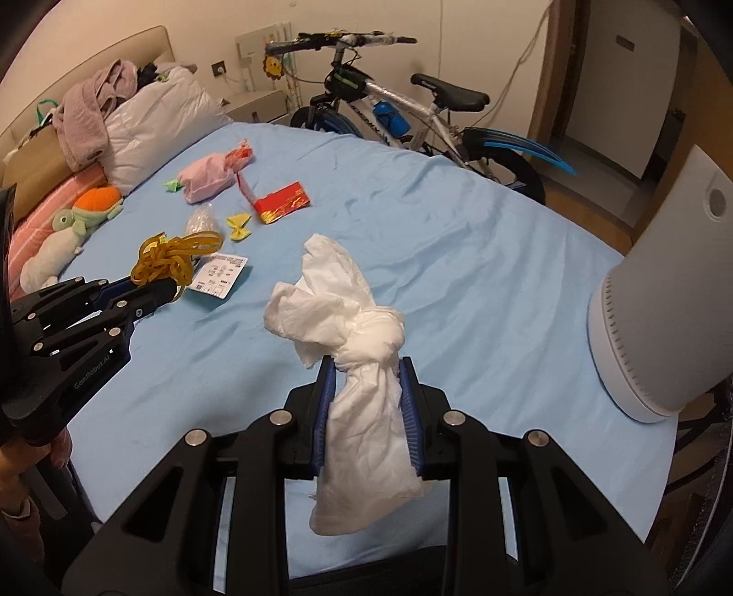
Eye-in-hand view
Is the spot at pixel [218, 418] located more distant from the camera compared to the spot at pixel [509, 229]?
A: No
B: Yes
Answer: A: No
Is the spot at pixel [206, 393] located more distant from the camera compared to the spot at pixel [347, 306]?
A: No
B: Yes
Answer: B: Yes
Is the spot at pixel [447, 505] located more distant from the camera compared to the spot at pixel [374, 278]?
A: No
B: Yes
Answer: A: No
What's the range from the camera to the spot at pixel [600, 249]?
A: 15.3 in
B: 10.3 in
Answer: A: 15.3 in
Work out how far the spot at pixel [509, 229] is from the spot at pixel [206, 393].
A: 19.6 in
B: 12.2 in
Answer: A: 19.6 in
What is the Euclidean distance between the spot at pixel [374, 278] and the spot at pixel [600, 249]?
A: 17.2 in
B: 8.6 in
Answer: A: 17.2 in
